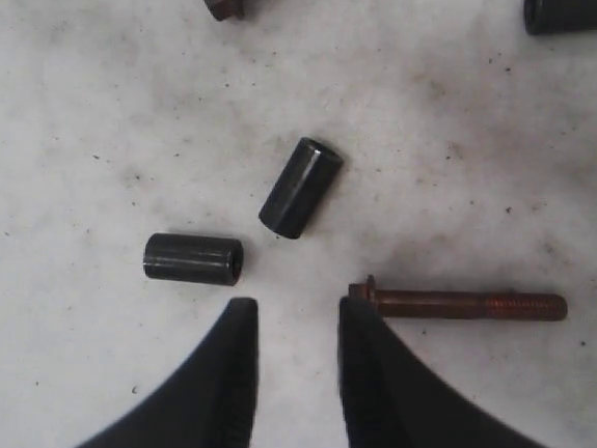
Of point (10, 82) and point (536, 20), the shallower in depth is point (536, 20).
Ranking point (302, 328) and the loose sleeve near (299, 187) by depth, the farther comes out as point (302, 328).
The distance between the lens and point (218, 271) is 18.6 cm.
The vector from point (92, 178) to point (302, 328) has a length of 10.3 cm.
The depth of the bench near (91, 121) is 19.9 cm.
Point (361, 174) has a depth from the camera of 18.5 cm.
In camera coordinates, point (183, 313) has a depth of 21.0 cm.
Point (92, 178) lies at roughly 20.4 cm from the camera.
